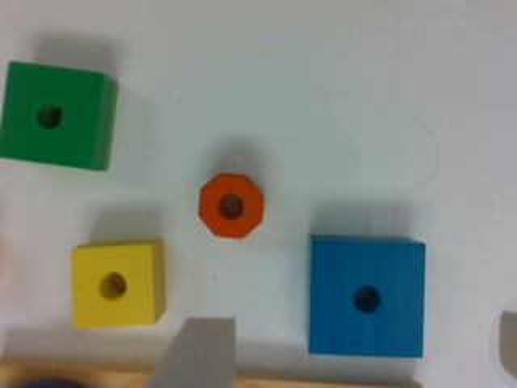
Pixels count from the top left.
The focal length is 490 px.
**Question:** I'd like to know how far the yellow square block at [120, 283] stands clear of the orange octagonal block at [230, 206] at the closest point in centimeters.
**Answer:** 3.3 cm

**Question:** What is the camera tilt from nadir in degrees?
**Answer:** 2 degrees

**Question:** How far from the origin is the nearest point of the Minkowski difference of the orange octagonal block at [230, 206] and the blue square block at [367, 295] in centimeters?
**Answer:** 3.3 cm

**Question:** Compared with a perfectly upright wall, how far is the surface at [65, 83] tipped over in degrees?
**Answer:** 88 degrees

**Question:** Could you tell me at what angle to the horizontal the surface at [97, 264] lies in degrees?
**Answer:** 1 degree

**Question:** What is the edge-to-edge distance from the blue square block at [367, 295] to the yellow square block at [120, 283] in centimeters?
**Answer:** 9.2 cm

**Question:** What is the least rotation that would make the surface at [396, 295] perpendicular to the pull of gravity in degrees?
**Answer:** 1 degree

